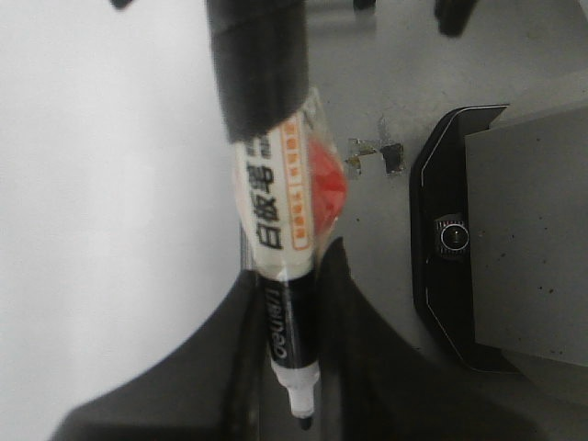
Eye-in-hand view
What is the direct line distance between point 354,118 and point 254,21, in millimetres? Estimated: 1025 mm.
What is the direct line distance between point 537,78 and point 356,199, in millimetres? Estimated: 495 mm.
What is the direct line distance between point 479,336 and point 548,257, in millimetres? Estimated: 266 mm.
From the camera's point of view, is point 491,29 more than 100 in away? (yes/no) no
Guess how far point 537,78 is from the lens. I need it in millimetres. Maybe 1039 mm.
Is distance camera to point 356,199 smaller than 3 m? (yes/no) yes
